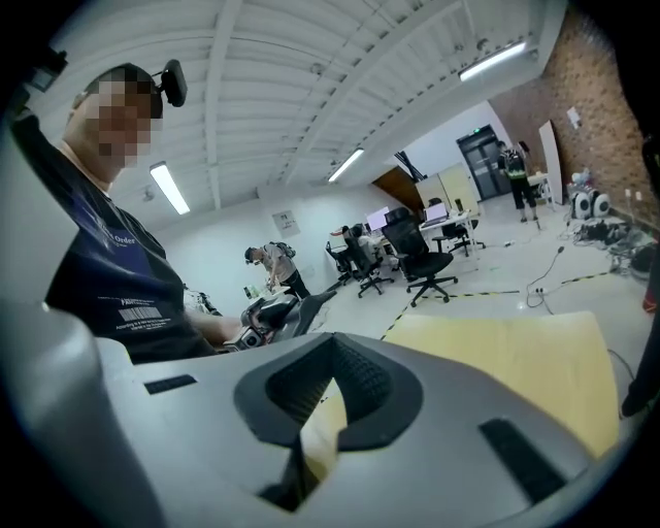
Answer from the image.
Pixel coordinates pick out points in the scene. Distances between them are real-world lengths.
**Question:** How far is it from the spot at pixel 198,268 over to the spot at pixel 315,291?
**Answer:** 2.45 meters.

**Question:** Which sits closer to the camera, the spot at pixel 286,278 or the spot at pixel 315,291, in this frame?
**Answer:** The spot at pixel 286,278.

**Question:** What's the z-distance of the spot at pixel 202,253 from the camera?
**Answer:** 2.47 meters.

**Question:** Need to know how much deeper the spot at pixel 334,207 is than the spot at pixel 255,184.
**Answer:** 1.28 meters.

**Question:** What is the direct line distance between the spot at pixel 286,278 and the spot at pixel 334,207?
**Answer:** 2.64 meters.

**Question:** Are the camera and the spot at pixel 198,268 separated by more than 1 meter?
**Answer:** Yes.

